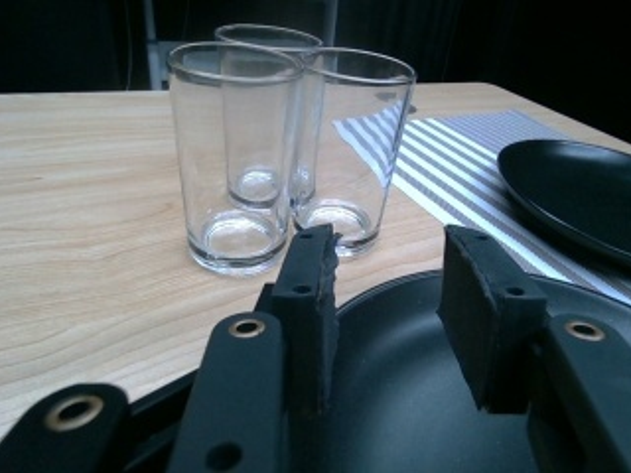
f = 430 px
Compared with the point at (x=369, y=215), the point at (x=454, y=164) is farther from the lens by 14.2 cm.
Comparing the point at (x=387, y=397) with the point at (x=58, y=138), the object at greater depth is the point at (x=58, y=138).
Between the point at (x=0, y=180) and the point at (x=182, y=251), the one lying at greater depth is the point at (x=0, y=180).
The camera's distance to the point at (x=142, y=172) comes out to 32.8 cm.
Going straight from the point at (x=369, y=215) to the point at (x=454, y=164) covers 18.2 cm.
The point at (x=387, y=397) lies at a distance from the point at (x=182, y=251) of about 14.9 cm.
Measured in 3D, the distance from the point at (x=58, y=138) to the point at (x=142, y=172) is 8.9 cm.
